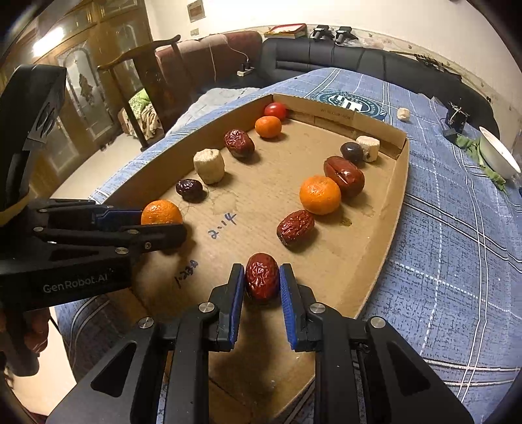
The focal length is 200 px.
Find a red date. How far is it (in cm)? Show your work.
Location: (262, 276)
Opposite edges: (262, 252), (262, 302)
Apparent span = 302 - 252 = 50 px
Real span ≈ 3.1 cm
Distance = focal length · real span / apparent span = 200 · 3.1 / 50 = 12.4 cm
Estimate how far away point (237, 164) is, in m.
0.205
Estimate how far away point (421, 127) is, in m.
0.255
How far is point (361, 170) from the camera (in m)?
0.188
